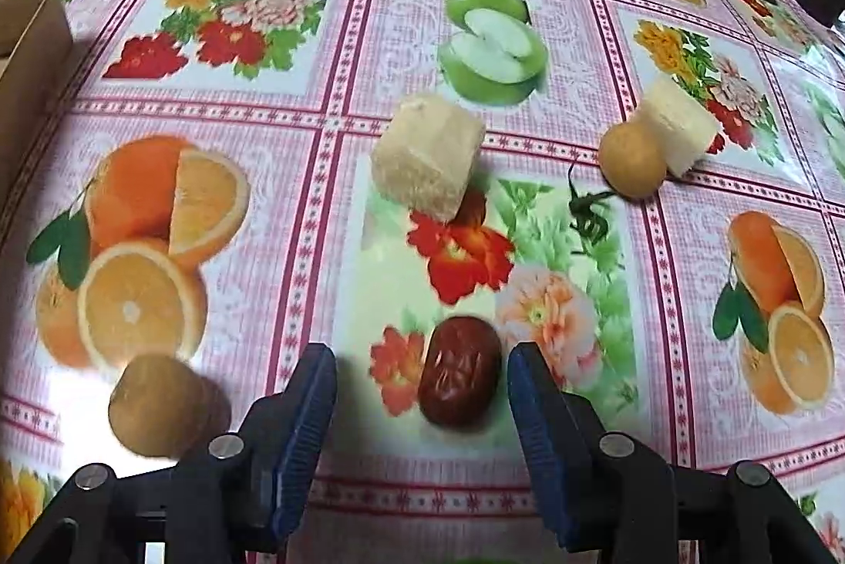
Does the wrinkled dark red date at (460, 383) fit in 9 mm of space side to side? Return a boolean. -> false
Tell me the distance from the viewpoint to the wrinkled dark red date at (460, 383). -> Maybe 11 cm.
